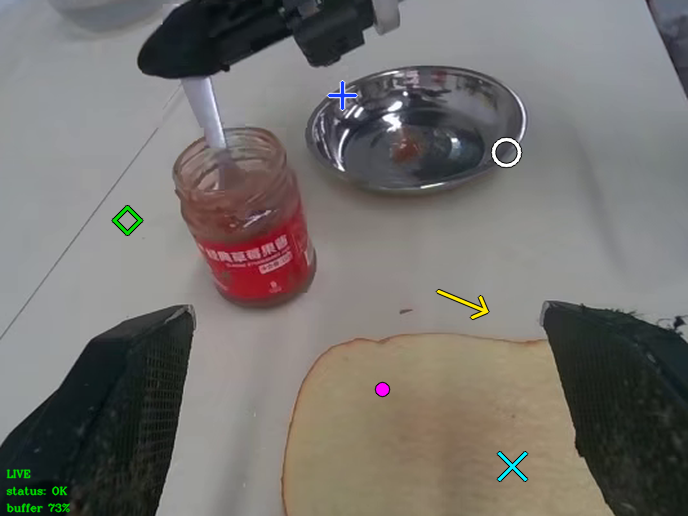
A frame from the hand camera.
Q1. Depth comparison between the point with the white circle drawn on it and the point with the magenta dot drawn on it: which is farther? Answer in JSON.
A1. {"value": "point with the white circle drawn on it"}

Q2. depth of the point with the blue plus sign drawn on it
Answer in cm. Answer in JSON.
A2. {"value_cm": 37.6}

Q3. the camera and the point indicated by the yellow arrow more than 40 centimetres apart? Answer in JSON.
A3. {"value": false}

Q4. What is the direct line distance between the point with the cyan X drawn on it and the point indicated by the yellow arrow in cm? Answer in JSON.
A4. {"value_cm": 8.5}

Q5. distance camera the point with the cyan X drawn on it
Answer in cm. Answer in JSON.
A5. {"value_cm": 19.8}

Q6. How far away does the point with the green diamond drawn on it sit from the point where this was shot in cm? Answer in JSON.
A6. {"value_cm": 36.5}

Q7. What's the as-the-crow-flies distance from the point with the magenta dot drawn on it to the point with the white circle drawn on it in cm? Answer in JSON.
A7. {"value_cm": 16.8}

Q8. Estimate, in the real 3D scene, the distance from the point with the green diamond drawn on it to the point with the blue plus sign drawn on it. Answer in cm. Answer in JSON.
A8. {"value_cm": 18.2}

